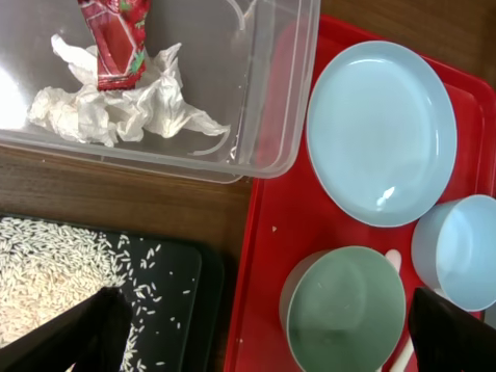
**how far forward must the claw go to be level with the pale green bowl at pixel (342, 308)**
Approx. 17.6 centimeters.

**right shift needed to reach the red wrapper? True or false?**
False.

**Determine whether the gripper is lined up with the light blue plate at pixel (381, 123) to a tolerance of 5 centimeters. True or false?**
False.

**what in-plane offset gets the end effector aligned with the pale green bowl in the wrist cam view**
Right by 7.2 centimeters; down by 18.3 centimeters.

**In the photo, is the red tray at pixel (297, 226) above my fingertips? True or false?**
True.

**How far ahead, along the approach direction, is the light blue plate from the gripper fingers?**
Approx. 27.7 centimeters.

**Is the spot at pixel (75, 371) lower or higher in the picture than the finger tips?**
Lower.

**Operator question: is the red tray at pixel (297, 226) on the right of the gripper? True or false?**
True.

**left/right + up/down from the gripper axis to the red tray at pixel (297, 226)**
Right by 2.6 centimeters; down by 10.3 centimeters.

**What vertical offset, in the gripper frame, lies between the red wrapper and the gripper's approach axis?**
Up by 7.7 centimeters.

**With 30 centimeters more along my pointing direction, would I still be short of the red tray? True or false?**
False.

